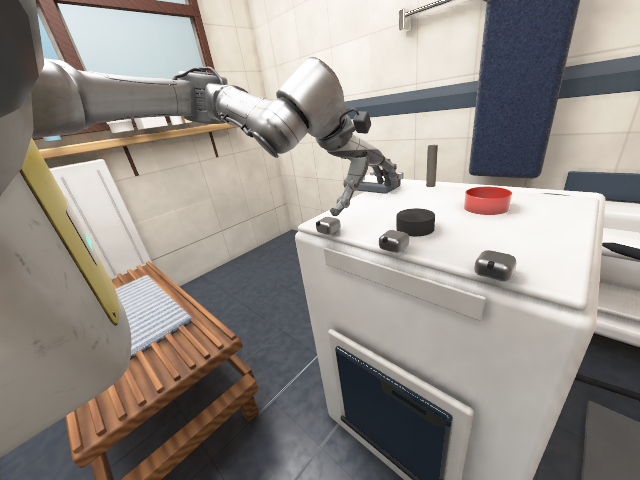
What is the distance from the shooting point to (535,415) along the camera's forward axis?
472 millimetres

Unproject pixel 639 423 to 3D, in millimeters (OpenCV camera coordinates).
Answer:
(1124, 645, 951)

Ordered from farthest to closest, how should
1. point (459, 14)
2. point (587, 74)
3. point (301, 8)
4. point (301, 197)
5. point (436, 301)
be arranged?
point (301, 197)
point (301, 8)
point (459, 14)
point (587, 74)
point (436, 301)

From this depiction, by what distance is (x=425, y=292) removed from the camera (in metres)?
0.52

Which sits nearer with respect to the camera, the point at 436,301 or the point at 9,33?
the point at 9,33

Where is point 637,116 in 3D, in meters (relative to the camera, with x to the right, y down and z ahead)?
(1.239, -0.482, 1.055)

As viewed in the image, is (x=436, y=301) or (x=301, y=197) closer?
(x=436, y=301)

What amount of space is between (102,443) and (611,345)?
2.00 metres

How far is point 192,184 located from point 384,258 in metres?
1.97

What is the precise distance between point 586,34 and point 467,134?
53.1 cm

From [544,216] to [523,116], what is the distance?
2.839 ft

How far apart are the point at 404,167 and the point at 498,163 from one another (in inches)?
22.63

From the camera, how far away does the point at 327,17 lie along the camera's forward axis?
174.0 centimetres

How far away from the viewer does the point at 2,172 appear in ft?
0.30

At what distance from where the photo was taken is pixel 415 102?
1.58 meters

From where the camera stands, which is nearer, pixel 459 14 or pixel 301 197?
pixel 459 14

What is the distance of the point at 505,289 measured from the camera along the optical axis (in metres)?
0.43

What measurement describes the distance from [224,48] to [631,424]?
301.6 cm

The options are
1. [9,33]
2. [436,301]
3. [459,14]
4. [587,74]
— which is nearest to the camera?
[9,33]

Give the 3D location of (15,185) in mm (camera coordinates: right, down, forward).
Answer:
(-137, -24, 121)

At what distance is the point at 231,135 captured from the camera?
7.413 feet

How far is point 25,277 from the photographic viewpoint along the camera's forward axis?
0.11 m

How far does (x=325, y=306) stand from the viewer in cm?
79.3
